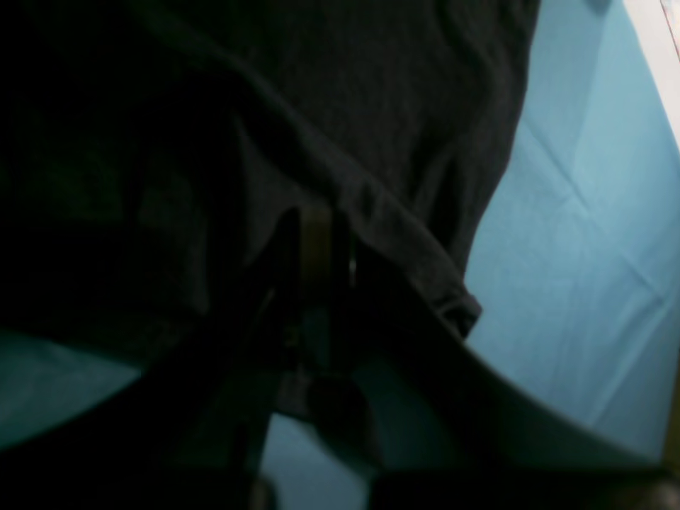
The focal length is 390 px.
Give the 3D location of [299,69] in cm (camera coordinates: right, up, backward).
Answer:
(-1.8, 8.0, -16.7)

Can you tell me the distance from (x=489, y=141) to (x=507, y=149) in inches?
0.92

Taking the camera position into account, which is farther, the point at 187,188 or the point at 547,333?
the point at 547,333

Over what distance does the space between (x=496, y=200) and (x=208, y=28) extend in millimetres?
227

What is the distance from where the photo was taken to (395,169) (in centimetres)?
21.1

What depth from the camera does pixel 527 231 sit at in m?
0.331

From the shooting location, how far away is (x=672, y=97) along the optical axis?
2.091 feet

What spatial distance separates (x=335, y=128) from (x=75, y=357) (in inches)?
5.41

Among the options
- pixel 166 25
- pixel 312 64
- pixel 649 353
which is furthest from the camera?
pixel 649 353

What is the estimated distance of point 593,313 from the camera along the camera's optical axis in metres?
0.457

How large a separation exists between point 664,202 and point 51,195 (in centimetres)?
80.6

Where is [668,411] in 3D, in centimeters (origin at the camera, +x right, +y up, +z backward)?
(63.8, -30.6, -77.1)

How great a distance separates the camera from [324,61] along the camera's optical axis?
176 mm

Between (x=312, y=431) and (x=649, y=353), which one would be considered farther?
(x=649, y=353)

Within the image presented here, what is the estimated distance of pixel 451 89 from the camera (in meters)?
0.236

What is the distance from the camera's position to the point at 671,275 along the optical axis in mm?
707

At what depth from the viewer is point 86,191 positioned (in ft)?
0.379

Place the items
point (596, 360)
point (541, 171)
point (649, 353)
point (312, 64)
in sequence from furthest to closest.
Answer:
point (649, 353) → point (596, 360) → point (541, 171) → point (312, 64)

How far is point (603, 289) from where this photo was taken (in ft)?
1.554

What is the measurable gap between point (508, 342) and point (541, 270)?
0.258 feet

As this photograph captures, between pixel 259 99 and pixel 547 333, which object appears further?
pixel 547 333

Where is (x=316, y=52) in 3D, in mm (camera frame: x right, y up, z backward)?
(-11, 90, -173)

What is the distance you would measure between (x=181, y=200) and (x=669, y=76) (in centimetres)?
78.8
